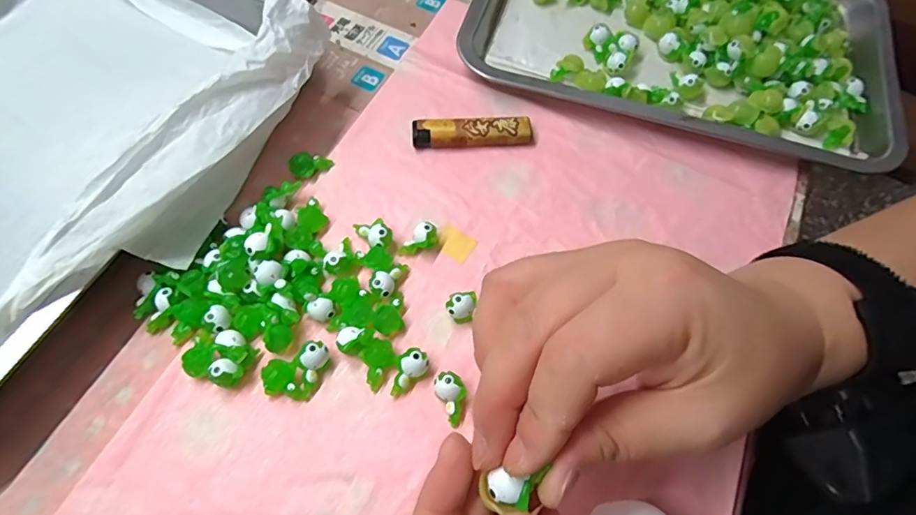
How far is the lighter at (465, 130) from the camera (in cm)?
33.7
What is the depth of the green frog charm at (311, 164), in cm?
31.8
